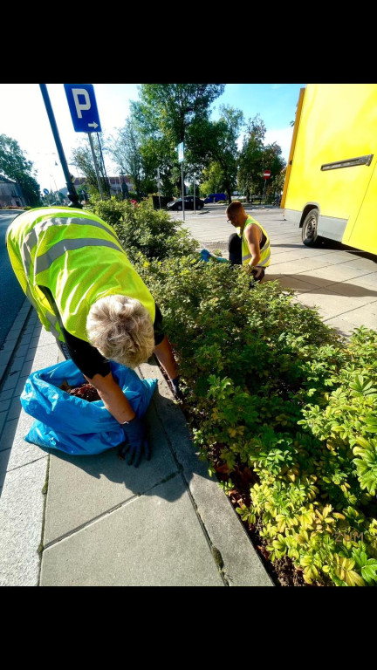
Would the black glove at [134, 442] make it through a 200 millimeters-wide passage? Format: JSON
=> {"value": true}
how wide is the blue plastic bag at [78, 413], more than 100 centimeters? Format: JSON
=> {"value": false}
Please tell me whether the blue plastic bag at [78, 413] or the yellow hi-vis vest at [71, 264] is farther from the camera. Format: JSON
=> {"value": "blue plastic bag"}
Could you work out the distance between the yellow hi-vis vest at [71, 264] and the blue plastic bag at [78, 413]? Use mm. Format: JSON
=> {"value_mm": 588}
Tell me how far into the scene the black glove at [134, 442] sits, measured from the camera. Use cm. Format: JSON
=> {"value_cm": 122.7}
